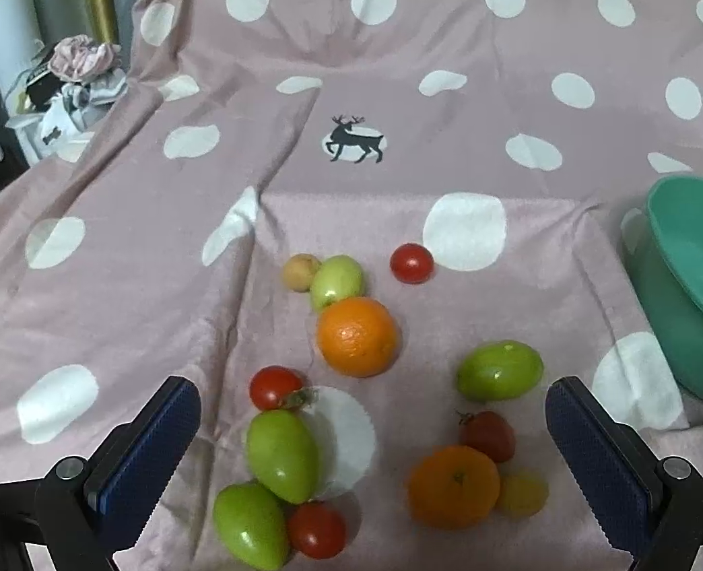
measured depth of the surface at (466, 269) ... 307 mm
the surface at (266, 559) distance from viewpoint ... 157 mm
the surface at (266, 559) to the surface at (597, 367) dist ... 219 mm
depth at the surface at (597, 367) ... 226 mm
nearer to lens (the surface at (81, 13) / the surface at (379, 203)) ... the surface at (379, 203)
